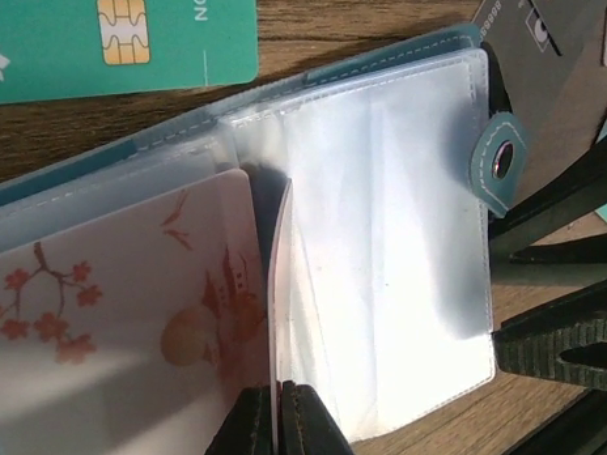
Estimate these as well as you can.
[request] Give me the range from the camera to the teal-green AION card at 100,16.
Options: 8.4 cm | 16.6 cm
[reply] 8.4 cm
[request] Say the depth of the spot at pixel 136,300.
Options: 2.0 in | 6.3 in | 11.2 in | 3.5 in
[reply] 3.5 in
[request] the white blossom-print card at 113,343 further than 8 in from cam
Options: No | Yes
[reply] No
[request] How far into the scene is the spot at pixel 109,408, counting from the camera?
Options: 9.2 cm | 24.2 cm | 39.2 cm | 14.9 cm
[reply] 9.2 cm
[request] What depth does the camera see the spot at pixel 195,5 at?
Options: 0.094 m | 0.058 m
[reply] 0.094 m
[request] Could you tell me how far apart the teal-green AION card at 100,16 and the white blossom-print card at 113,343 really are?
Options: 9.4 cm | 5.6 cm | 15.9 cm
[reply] 5.6 cm
